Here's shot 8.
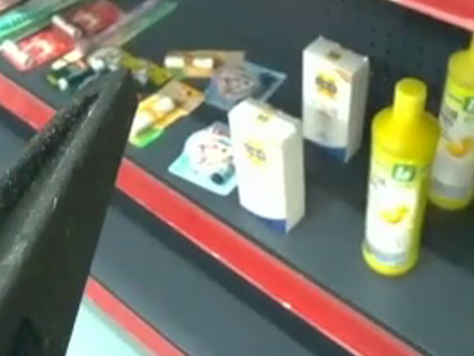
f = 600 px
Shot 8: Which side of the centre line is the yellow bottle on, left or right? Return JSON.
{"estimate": "right"}
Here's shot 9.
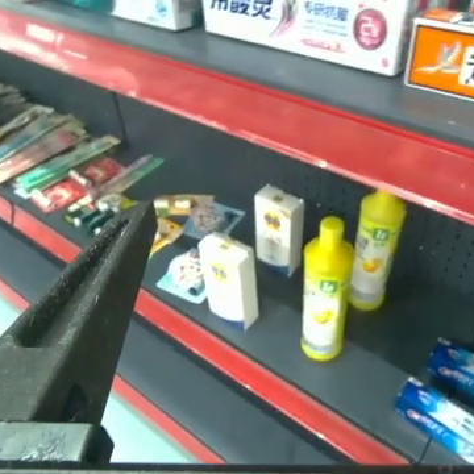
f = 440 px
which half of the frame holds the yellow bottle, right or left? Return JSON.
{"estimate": "right"}
